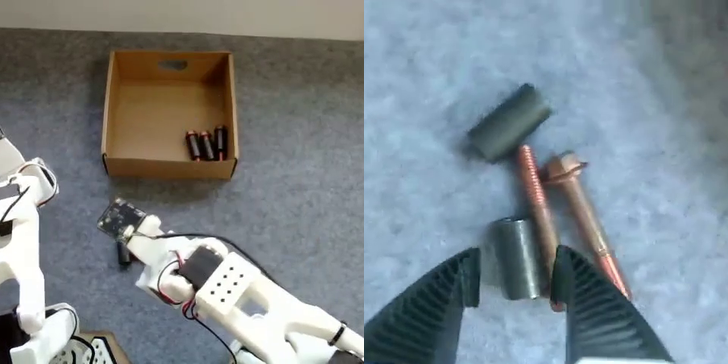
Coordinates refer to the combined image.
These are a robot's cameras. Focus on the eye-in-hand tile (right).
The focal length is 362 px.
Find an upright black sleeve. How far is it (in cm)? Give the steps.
Location: (519, 258)
Endpoints: (510, 217), (528, 298)
Span in the image = sqrt((528 - 510)^2 + (298 - 217)^2) = 83 px
Physical span ≈ 3.6 cm
Distance = focal length * physical span / span in the image = 362 * 3.6 / 83 = 15.7 cm
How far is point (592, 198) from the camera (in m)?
0.169
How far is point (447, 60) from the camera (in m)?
0.164
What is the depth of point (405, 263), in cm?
16.8
